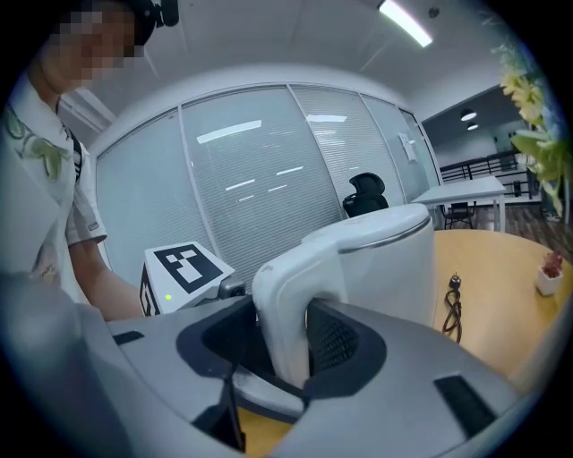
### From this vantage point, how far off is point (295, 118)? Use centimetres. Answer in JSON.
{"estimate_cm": 101.4}

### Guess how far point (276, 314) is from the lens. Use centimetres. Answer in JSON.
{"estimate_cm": 8.0}

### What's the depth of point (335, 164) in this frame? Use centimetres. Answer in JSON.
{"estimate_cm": 109.6}

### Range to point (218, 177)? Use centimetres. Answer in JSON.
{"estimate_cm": 88.0}

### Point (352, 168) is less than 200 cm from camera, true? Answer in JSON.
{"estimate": true}

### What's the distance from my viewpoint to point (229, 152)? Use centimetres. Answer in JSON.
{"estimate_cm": 89.6}

